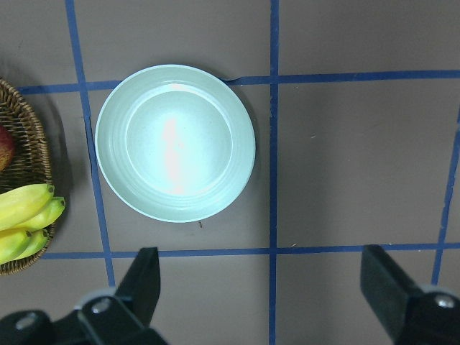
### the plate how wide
20 centimetres

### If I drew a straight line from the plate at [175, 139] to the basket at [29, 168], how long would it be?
19 centimetres

